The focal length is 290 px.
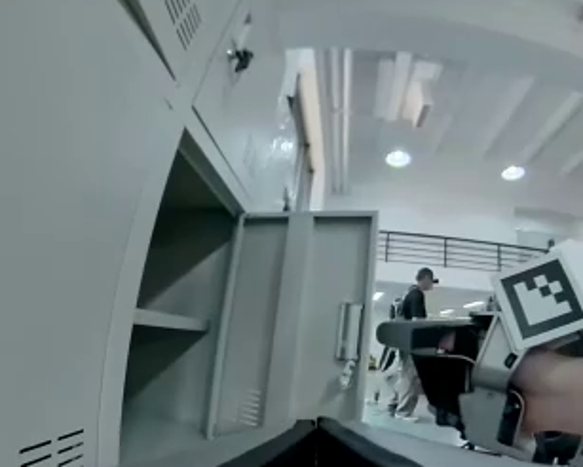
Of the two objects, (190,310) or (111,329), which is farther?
(190,310)

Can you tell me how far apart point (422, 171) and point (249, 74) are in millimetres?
6582

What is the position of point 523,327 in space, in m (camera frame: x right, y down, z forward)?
(0.170, 0.063, 0.166)

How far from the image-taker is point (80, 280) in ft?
0.618

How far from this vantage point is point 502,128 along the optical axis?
4.531 meters

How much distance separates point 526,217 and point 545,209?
559mm

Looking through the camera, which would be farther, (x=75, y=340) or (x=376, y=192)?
(x=376, y=192)

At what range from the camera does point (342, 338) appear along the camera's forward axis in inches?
16.33

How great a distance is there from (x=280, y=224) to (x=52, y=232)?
0.385 meters

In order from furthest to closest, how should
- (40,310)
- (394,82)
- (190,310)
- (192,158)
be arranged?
1. (394,82)
2. (190,310)
3. (192,158)
4. (40,310)

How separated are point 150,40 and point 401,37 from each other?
157.5 cm

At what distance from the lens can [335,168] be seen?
20.693 ft

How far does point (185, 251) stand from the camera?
1.928 feet

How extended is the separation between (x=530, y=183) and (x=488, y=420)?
7791 mm

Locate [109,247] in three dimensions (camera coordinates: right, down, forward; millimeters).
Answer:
(-152, 8, 220)

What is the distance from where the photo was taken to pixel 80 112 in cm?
17.9

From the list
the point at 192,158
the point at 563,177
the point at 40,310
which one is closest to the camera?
the point at 40,310

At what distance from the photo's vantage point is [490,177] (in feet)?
18.868

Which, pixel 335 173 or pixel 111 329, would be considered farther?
pixel 335 173

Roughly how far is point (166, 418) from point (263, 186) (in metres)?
0.527

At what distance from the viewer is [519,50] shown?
3.900 ft

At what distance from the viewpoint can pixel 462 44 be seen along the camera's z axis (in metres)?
1.289

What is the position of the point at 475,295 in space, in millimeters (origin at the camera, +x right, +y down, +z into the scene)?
(4210, 1308, 5737)
